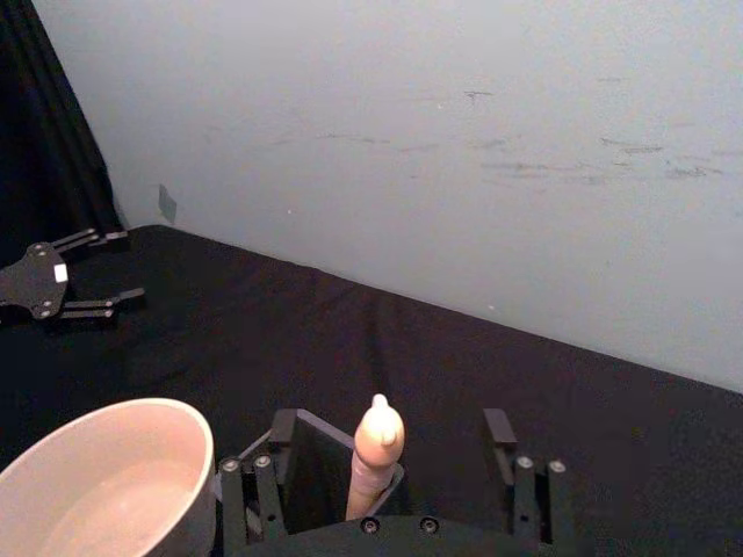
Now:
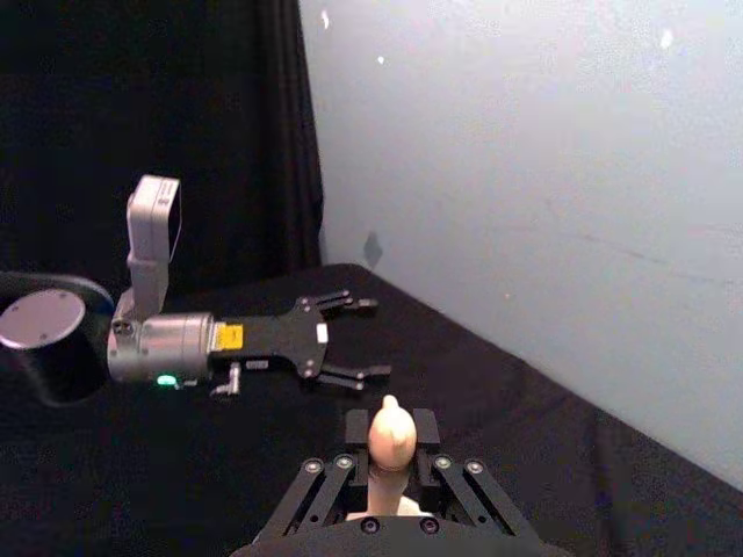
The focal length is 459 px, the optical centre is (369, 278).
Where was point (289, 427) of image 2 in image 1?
[79, 389]
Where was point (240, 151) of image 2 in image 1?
out of view
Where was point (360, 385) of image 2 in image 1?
[109, 312]
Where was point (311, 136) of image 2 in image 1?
[68, 93]
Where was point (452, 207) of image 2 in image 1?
[221, 137]
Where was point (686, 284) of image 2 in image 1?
[410, 157]
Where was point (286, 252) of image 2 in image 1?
[76, 229]
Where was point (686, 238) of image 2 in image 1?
[399, 114]
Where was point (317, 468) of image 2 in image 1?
on the gripper
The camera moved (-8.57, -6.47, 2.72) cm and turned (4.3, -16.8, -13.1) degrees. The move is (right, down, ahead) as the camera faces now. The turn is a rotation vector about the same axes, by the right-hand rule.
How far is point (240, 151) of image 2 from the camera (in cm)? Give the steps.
Same point in image 1: out of view, so can't triangulate
Depth by eye ~ 92.3 cm
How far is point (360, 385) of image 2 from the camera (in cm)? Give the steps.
Same point in image 1: (109, 312)
Lens distortion: small
Without the rotation = (109, 312) rotated by (-4.3, 16.8, 13.1) degrees = (259, 302)
Disparity in x = 259 - 360 = -101 px
Pixels from centre = 259 - 369 = -110 px
Depth = (focal length * move right - pixels from centre * move ahead) / disparity = (459 * (-8.57) - (-110) * 2.72) / (-101) = (-3933.63 - (-299.2)) / (-101) = -3634.43 / (-101) = 36.0 cm
